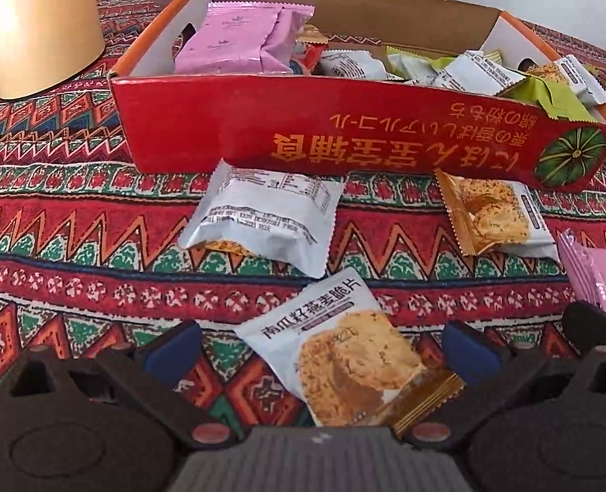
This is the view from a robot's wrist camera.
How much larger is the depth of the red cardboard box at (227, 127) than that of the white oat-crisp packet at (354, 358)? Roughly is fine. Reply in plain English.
The red cardboard box at (227, 127) is 6 cm farther back.

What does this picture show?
It shows a robot gripper facing several wrapped snack packets and an open box on a patterned cloth.

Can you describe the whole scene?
An open red box filled with small wrapped packets sits on a colorful patterned cloth. More packets lie loose in front of it, some showing pictures of crisp biscuits. Dark gripper parts fill the bottom of the view, and a pale rounded object stands at the upper left.

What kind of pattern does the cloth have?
It has bands of zigzags, diamonds and other geometric shapes.

